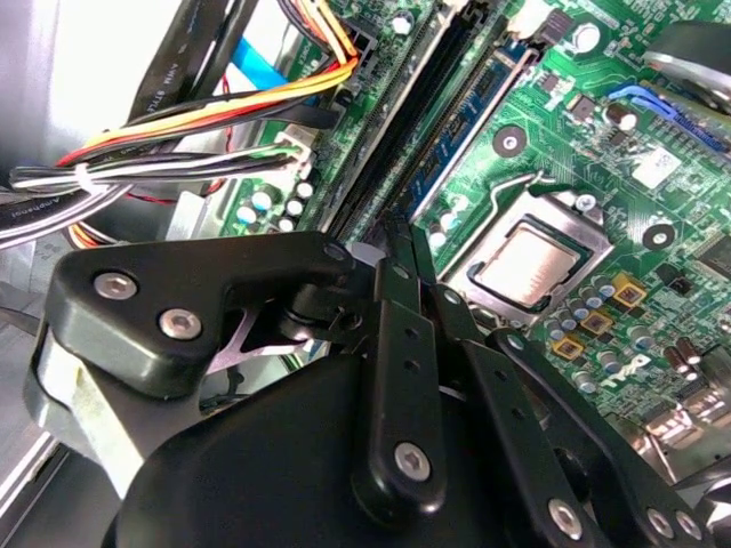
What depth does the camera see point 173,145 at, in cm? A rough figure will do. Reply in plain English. The range from the camera to point 173,145 is 13 cm.
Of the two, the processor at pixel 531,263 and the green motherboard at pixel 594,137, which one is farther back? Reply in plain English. Of the two, the processor at pixel 531,263 and the green motherboard at pixel 594,137, the farther is the processor.
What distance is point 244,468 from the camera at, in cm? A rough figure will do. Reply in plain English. Point 244,468 sits 6 cm from the camera.
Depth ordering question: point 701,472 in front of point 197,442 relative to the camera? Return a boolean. false
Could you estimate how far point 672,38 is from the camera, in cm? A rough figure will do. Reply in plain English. Seen from the camera, point 672,38 lies at a depth of 11 cm.
